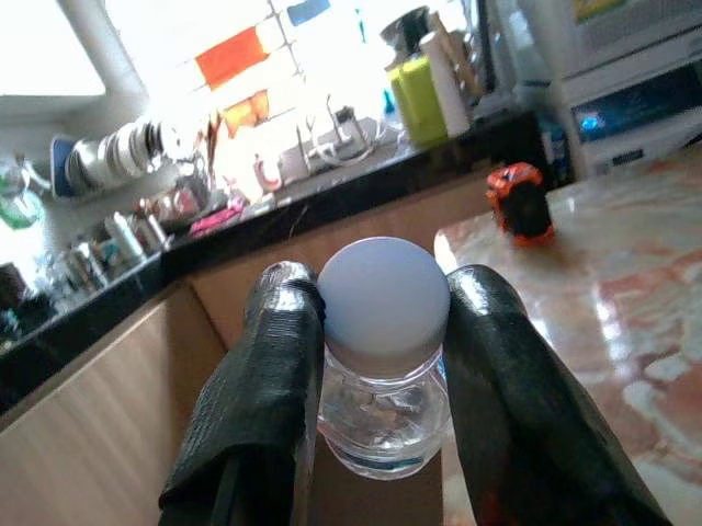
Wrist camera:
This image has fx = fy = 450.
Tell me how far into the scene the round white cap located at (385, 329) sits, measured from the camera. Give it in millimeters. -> 89 mm.
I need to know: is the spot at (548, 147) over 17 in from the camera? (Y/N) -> Y.
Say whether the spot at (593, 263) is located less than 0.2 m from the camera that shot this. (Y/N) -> N.
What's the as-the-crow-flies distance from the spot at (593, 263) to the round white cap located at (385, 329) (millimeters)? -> 483 mm.
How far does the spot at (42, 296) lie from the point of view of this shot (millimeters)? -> 1191 mm.
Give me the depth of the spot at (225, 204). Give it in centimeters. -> 153.7 cm.
